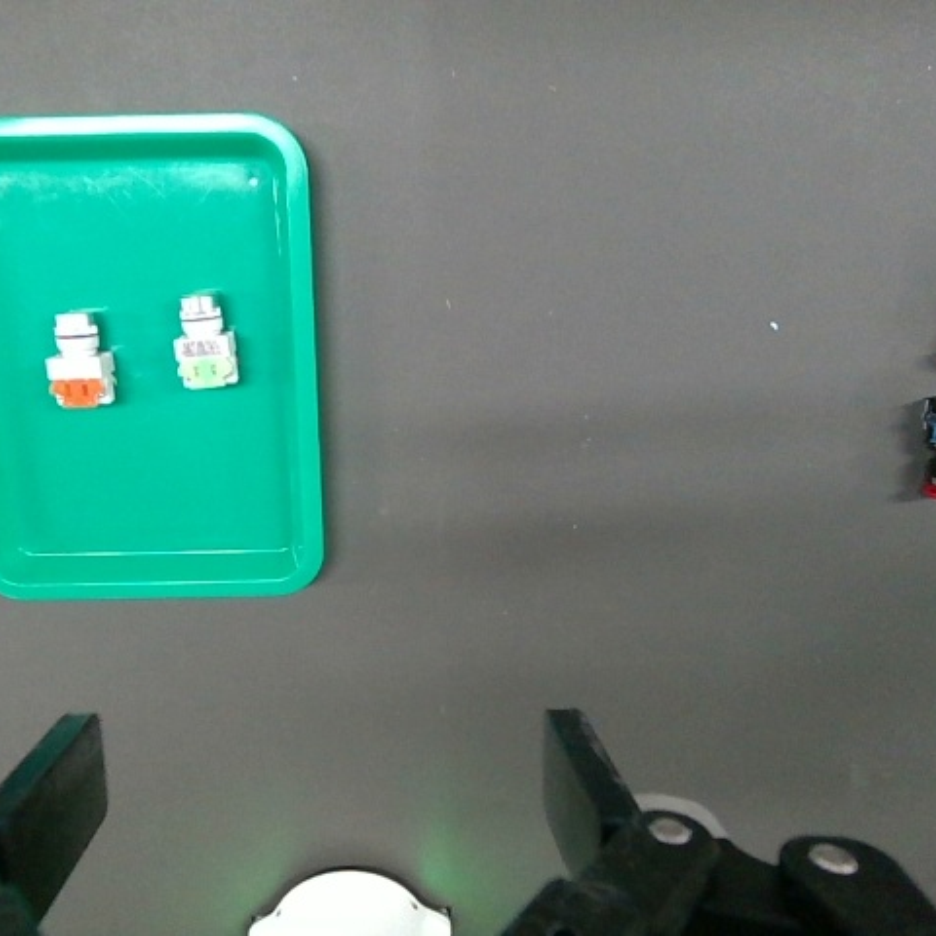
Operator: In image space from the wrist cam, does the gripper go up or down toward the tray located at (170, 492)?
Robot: up
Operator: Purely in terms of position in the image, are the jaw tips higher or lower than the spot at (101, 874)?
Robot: higher
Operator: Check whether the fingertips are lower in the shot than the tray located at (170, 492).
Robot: yes
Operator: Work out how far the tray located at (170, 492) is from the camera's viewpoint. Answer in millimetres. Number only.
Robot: 571
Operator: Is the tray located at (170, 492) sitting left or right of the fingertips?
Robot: left
